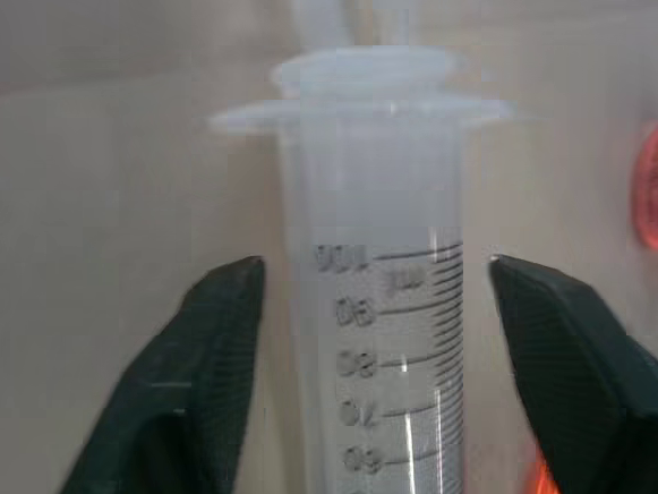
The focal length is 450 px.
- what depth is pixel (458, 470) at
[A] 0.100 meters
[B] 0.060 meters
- [A]
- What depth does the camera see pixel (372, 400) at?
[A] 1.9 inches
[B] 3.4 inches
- [B]
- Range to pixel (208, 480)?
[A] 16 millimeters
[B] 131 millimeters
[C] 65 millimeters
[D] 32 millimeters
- [C]
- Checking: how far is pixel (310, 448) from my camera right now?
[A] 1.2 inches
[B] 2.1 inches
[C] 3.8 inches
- [C]
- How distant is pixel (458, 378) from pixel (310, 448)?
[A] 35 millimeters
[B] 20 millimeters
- [A]
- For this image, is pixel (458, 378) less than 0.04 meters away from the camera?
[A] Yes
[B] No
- [B]
